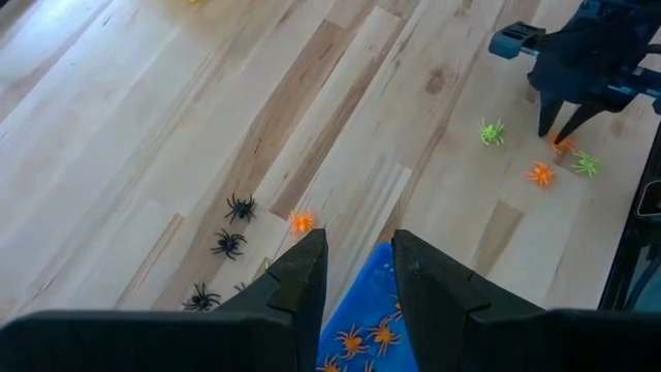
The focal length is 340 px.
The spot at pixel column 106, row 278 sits 316mm from the camera.
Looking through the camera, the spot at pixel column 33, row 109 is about 351mm away.
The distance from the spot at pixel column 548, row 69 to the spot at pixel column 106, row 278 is 465mm.
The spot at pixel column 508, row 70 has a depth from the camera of 392mm.
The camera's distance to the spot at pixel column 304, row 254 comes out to 83mm.
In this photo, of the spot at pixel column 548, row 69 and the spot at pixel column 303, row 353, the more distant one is the spot at pixel column 548, row 69.
